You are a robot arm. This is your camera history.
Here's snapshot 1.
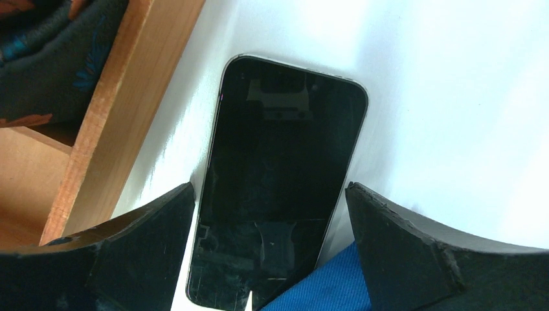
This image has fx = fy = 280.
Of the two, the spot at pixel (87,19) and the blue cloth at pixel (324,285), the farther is the blue cloth at pixel (324,285).
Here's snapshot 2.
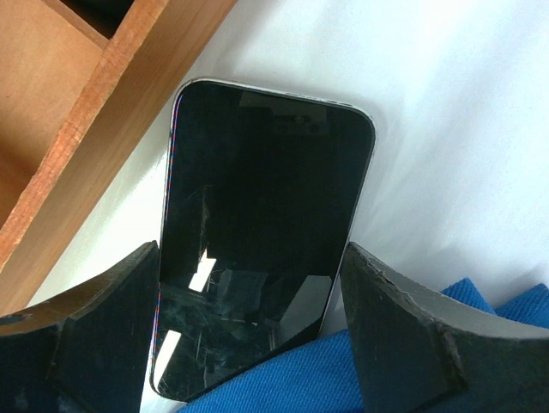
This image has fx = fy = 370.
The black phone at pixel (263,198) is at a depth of 13.4 centimeters.
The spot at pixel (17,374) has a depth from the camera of 5.6 centimeters.
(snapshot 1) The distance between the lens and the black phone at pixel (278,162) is 14.6 centimeters.
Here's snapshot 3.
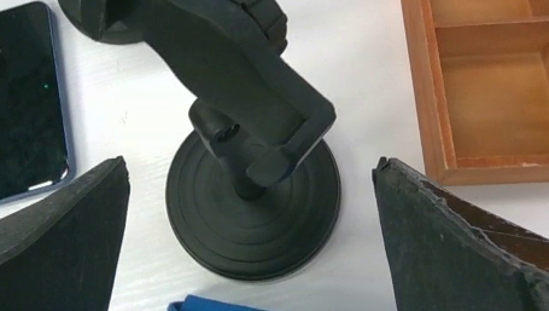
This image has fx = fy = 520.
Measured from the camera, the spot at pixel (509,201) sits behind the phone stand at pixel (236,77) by 18.9 centimeters.
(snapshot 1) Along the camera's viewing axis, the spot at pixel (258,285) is 16.4 centimeters out.
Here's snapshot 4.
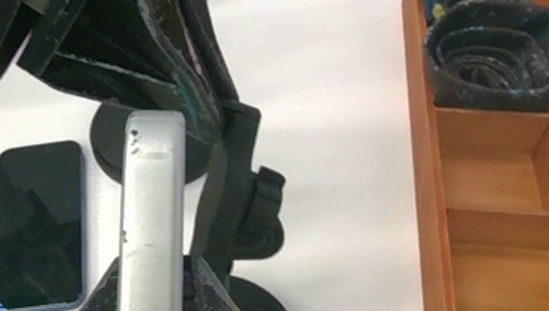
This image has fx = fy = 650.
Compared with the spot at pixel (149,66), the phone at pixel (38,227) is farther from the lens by 22.9 centimeters.
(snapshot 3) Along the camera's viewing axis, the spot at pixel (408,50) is 35.9 centimeters out.
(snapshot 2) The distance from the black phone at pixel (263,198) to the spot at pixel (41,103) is 9.7 centimeters.
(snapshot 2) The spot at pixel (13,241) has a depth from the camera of 11.1 centimeters.
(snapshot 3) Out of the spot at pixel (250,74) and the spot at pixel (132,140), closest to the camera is the spot at pixel (250,74).
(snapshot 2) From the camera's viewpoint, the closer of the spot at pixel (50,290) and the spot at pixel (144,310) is the spot at pixel (144,310).
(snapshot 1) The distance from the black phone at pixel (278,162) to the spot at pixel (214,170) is 3.4 centimeters.
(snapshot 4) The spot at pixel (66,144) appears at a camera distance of 51.7 centimeters.
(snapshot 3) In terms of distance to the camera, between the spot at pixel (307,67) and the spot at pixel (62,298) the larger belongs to the spot at pixel (307,67).
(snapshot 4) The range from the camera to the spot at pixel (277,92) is 57.1 centimeters.
